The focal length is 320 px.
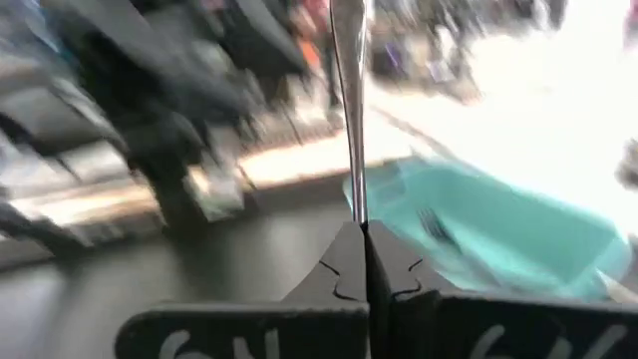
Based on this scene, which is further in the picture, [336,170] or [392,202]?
[336,170]

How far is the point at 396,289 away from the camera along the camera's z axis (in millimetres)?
64

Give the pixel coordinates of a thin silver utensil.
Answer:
(348, 110)

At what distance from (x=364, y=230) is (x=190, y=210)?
0.391m

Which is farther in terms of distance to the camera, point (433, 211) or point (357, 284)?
point (433, 211)

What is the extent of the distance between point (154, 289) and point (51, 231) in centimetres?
17.0

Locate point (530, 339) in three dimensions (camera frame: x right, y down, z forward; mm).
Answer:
(22, 17, 35)

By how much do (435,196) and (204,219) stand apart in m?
0.309

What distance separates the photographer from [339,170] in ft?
1.713

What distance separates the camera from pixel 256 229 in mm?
420

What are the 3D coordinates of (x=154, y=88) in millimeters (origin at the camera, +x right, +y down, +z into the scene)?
(-81, -45, 154)

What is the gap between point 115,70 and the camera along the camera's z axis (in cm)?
15.0

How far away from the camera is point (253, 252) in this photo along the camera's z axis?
1.248 ft

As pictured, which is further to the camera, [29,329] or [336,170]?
[336,170]

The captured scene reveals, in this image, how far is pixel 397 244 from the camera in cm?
8.6

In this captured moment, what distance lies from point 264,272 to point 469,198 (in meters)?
0.241

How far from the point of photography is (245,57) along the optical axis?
0.604 feet

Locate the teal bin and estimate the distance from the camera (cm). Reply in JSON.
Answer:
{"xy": [499, 234], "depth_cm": 34.0}

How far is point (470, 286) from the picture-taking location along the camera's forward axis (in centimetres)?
30.3
